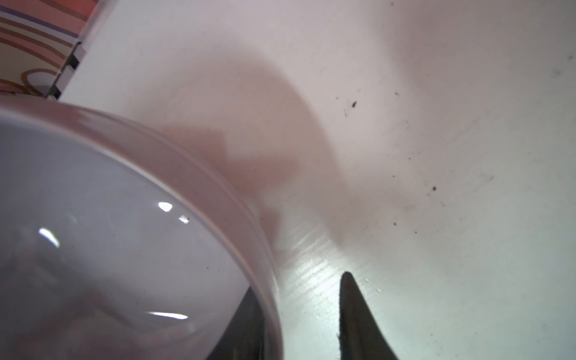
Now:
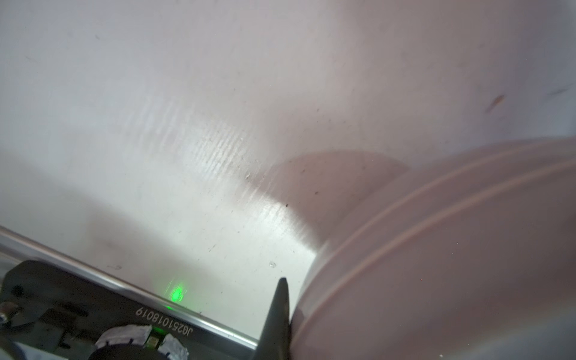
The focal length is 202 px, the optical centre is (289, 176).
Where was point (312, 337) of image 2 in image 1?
moved
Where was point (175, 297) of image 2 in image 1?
out of view
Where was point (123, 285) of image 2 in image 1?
out of view
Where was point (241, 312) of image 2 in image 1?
out of view
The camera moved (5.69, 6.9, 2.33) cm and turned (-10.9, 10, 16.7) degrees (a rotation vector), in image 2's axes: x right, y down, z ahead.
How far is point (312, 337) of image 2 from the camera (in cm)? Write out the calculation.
Match in image 1: it moved, so can't triangulate
Depth ≈ 6.4 cm
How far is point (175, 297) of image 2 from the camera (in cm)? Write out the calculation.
Match in image 1: out of view, so can't triangulate
Depth ≈ 15.6 cm
